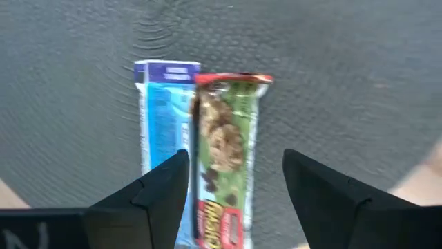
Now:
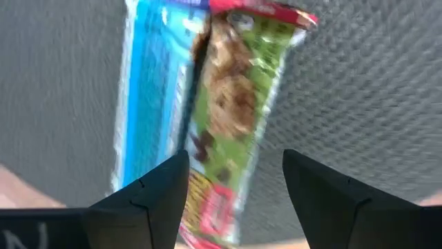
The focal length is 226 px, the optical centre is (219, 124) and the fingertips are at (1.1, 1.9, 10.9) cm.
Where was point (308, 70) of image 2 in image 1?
[275, 108]
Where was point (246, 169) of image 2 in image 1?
[247, 190]
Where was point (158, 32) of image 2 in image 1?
[164, 103]
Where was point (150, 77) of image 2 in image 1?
[163, 135]
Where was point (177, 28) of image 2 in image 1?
[176, 98]
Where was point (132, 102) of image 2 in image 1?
[152, 156]
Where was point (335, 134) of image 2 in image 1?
[310, 150]
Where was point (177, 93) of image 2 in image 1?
[184, 143]
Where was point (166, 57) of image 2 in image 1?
[172, 119]
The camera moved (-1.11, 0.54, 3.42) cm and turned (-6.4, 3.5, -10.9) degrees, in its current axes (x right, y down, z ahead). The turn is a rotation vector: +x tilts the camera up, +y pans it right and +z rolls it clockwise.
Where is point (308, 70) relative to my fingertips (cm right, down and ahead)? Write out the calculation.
In image 1: (275, 108)
Lens distortion: small
Without the rotation = (275, 108) rotated by (6.4, -3.5, 10.9) degrees = (266, 92)
Parallax in x = 266 − 308 = -42 px
Pixels from centre = 266 − 219 = 47 px
Depth = (focal length × move right − pixels from centre × move ahead) / parallax = (226 × (-1.11) − 47 × 3.42) / (-42) = (-250.86 − 160.74) / (-42) = -411.6 / (-42) = 9.8 cm
Right of the camera = (x − centre x) × depth / focal length = (308 − 219) × 9.8 / 226 = 3.9 cm
Down from the camera = (y − centre y) × depth / focal length = (70 − 124) × 9.8 / 226 = -2.3 cm
Offset = (right, down, depth) − fingertips = (3.9, -2.3, 9.8) − (1.1, 1.9, 10.9) = (2.8, -4.2, -1.1) cm
Between the fingers? no
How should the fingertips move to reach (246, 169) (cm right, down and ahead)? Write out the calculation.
In image 1: (247, 190)
Lens distortion: small
Without the rotation = (247, 190) rotated by (6.4, -3.5, 10.9) degrees = (222, 166)
Parallax in x = 222 − 246 = -24 px
Pixels from centre = 222 − 219 = 3 px
Depth = (focal length × move right − pixels from centre × move ahead) / parallax = (226 × (-1.11) − 3 × 3.42) / (-24) = (-250.86 − 10.26) / (-24) = -261.12 / (-24) = 10.9 cm
Right of the camera = (x − centre x) × depth / focal length = (246 − 219) × 10.9 / 226 = 1.3 cm
Down from the camera = (y − centre y) × depth / focal length = (169 − 124) × 10.9 / 226 = 2.2 cm
Offset = (right, down, depth) − fingertips = (1.3, 2.2, 10.9) − (1.1, 1.9, 10.9) = (0.2, 0.3, 0.0) cm
Between the fingers? yes
